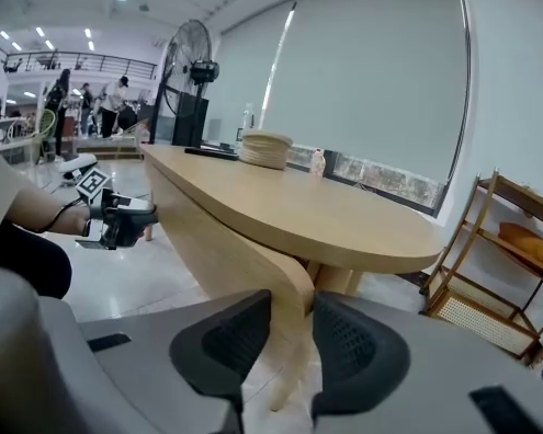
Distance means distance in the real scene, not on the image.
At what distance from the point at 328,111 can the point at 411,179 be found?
877 mm

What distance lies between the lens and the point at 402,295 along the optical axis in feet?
2.350

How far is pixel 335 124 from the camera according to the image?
3.896ft

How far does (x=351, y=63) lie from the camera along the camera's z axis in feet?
3.156

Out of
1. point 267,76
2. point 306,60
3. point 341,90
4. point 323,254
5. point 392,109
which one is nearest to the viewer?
point 323,254

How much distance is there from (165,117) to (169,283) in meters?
2.277

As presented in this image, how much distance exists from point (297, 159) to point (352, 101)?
767 millimetres

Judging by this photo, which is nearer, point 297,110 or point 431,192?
point 431,192

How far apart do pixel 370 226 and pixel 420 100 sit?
4.371 feet

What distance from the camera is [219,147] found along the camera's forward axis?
2395 mm

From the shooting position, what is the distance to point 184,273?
2.097 feet

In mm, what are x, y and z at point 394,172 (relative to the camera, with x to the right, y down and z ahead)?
(945, -339, 1061)

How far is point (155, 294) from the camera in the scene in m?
0.513

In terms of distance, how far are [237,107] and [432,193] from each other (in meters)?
2.358

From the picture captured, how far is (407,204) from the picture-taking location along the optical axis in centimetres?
100.2

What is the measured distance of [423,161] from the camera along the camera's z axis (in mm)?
810

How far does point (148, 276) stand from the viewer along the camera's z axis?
0.569 m

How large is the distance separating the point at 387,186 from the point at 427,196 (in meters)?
0.315

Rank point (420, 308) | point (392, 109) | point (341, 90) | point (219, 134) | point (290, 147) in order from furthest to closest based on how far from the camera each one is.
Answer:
point (219, 134)
point (341, 90)
point (392, 109)
point (420, 308)
point (290, 147)

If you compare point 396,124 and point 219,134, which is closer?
point 396,124

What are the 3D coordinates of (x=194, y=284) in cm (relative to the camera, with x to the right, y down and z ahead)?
(-29.6, 25.8, 60.3)

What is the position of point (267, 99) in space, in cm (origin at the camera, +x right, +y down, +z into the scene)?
(-7.7, -130.8, 161.9)
